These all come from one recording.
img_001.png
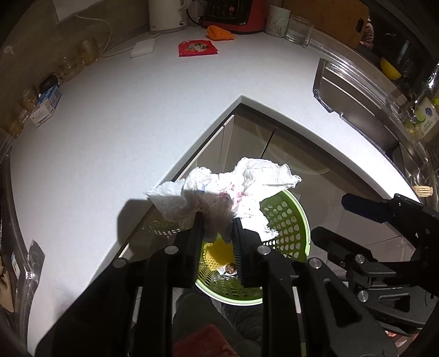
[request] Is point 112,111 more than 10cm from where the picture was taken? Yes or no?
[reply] Yes.
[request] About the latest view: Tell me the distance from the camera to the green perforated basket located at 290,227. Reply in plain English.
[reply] As far as I can tell, the green perforated basket located at 290,227 is 34.8cm from the camera.
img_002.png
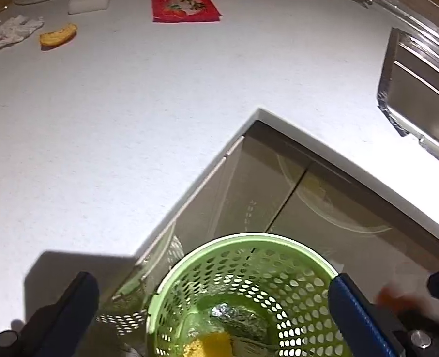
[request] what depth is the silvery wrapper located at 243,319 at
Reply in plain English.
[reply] Along the camera's viewing axis, the silvery wrapper located at 243,319 is 53.2cm out.
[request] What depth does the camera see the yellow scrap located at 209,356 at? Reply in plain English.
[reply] The scene depth at the yellow scrap located at 209,356 is 45.3cm.
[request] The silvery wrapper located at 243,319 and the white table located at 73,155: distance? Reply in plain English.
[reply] The vector from the silvery wrapper located at 243,319 to the white table located at 73,155 has a length of 45.8cm.
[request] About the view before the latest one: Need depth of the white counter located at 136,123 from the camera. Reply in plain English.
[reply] As far as I can tell, the white counter located at 136,123 is 21.0cm from the camera.
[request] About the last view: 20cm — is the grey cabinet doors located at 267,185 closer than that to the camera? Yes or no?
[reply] No.
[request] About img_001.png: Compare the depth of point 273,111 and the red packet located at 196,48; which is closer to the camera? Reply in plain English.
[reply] Checking point 273,111 against the red packet located at 196,48, the one with less depth is point 273,111.
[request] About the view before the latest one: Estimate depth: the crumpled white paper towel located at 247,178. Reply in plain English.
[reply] The photo places the crumpled white paper towel located at 247,178 at a depth of 12.4cm.
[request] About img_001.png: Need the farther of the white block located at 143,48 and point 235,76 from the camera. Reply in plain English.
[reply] Comparing how far the white block located at 143,48 and point 235,76 are from the camera, the farther is the white block located at 143,48.
